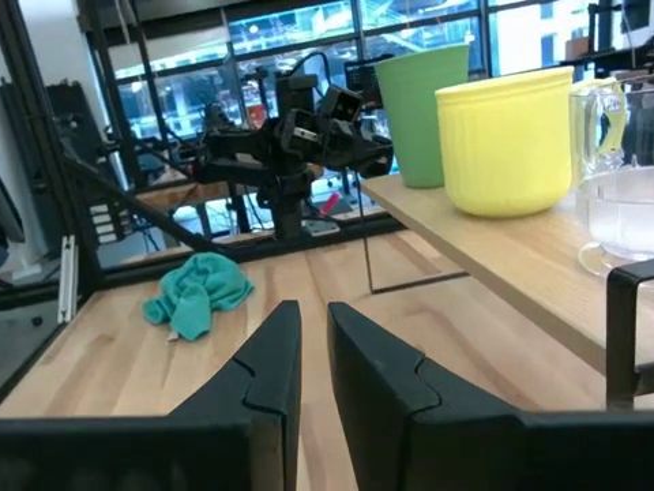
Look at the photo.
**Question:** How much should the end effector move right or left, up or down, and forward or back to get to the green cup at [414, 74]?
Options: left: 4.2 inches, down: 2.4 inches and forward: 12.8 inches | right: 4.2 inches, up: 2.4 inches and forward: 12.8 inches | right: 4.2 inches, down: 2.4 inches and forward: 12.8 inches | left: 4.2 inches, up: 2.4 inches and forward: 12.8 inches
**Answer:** right: 4.2 inches, up: 2.4 inches and forward: 12.8 inches

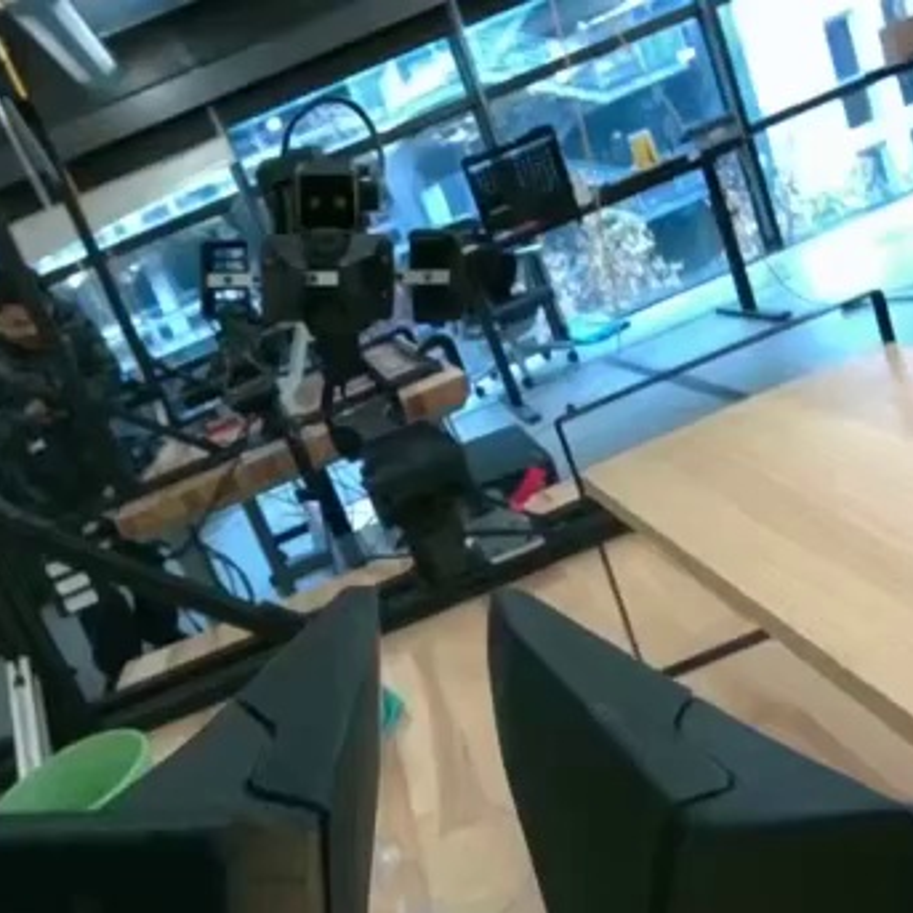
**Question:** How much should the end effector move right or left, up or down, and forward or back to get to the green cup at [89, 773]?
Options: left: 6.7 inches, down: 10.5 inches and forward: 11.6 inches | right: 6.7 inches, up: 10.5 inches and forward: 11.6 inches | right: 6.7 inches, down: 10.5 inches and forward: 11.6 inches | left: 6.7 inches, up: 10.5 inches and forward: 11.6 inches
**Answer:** left: 6.7 inches, down: 10.5 inches and forward: 11.6 inches

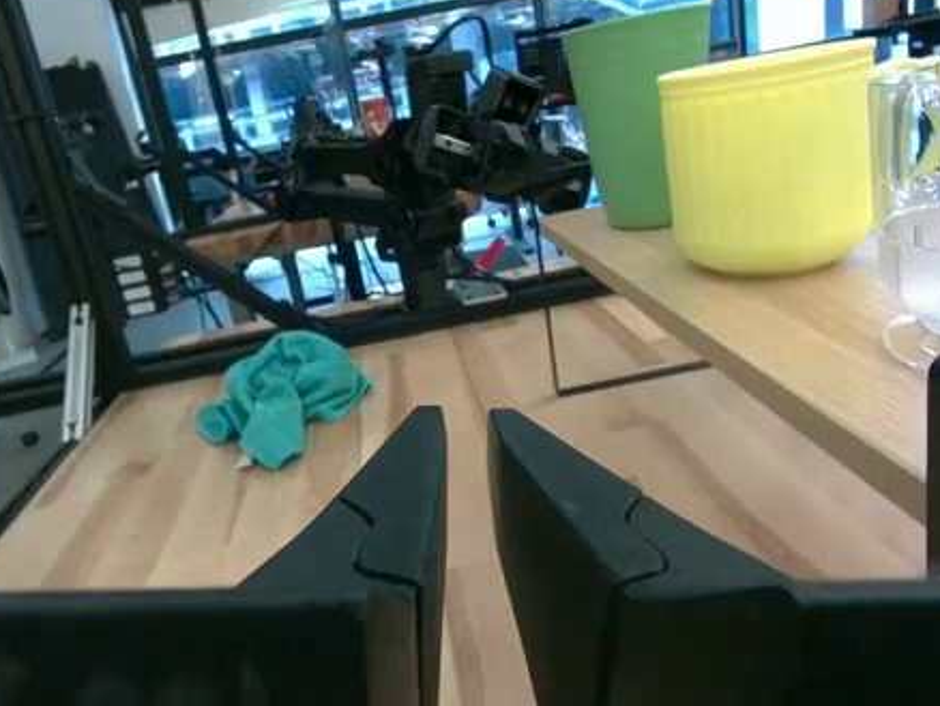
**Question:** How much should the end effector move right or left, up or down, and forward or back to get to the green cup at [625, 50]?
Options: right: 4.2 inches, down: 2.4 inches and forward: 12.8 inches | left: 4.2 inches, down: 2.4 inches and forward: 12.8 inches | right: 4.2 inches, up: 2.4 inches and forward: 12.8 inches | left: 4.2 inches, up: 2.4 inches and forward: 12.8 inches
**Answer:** right: 4.2 inches, up: 2.4 inches and forward: 12.8 inches

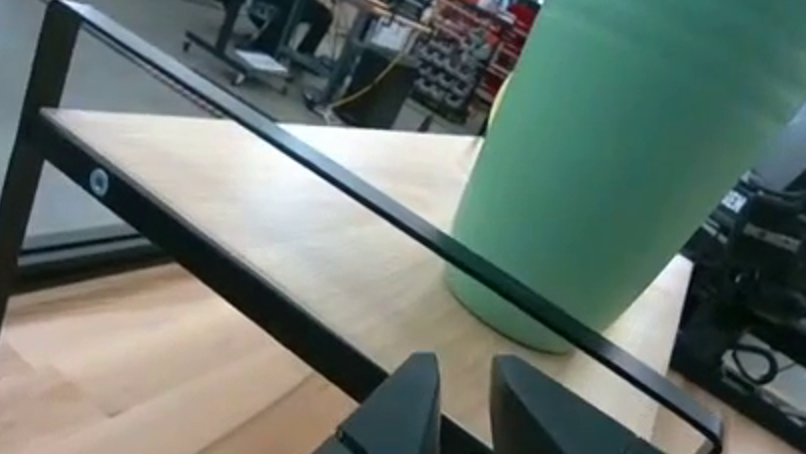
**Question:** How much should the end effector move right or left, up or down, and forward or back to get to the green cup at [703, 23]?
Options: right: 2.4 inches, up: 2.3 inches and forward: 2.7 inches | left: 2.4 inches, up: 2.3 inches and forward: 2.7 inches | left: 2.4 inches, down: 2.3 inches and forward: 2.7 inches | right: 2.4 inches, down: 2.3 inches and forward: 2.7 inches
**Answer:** right: 2.4 inches, up: 2.3 inches and forward: 2.7 inches

